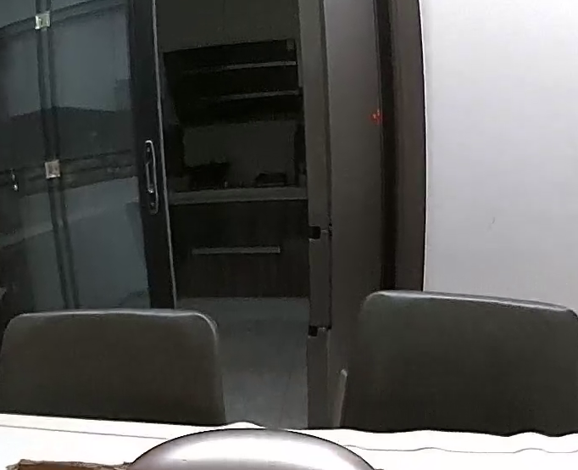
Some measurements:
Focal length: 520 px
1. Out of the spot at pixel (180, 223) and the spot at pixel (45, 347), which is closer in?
The spot at pixel (45, 347).
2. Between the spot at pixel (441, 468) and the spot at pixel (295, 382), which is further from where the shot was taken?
The spot at pixel (295, 382).
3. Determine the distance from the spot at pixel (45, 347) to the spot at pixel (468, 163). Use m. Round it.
1.1 meters.
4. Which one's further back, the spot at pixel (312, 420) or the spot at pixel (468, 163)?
The spot at pixel (312, 420).
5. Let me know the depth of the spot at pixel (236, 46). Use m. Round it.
3.2 meters.
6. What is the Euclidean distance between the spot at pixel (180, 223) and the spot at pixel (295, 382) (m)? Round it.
1.5 meters.
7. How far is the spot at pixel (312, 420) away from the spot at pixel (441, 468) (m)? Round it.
1.3 meters.
